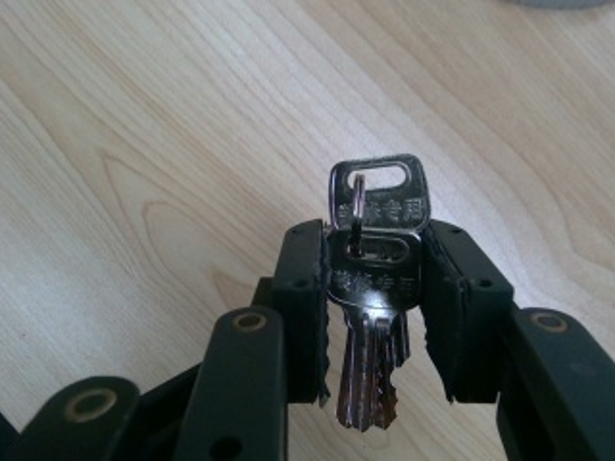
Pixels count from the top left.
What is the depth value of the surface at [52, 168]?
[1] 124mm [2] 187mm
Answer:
[2]
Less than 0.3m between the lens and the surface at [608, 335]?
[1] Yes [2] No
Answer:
[1]
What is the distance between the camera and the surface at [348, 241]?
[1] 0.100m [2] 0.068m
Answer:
[1]
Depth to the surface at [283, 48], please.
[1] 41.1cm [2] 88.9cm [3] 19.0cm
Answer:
[3]
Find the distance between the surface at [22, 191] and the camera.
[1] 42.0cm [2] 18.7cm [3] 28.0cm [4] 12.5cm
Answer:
[2]
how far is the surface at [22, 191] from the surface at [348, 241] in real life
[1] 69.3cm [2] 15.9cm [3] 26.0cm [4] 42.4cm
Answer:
[2]
